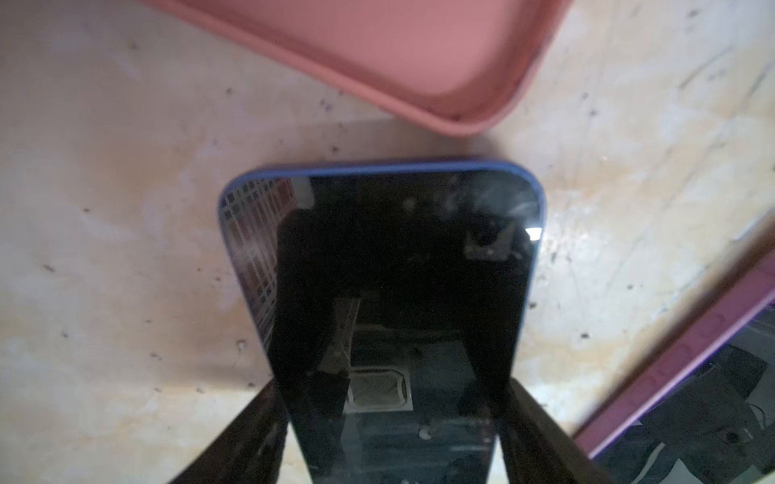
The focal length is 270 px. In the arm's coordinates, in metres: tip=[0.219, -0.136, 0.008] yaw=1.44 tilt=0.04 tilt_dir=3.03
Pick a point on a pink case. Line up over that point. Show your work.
Pink case: pixel (442, 61)
Where the gripper would land: (391, 396)
Offset right in the image: about 0.011 m
Offset up in the image: about 0.093 m
Image right, in the arm's axes = (cos(yaw), sin(yaw)) = (cos(1.44), sin(1.44)) = (0.130, 0.991)
Image up, in the arm's axes = (-sin(yaw), cos(yaw)) = (-0.991, 0.130)
Move = offset right * image right + offset up * image up = 0.011 * (0.130, 0.991) + 0.093 * (-0.991, 0.130) = (-0.091, 0.023) m
Goal = tip + move = (0.219, -0.136) + (-0.091, 0.023) = (0.128, -0.113) m
Distance to move = sqrt((-0.091)^2 + 0.023^2) = 0.094 m
Already lined up (within 0.02 m)? 0.094 >= 0.02, so no
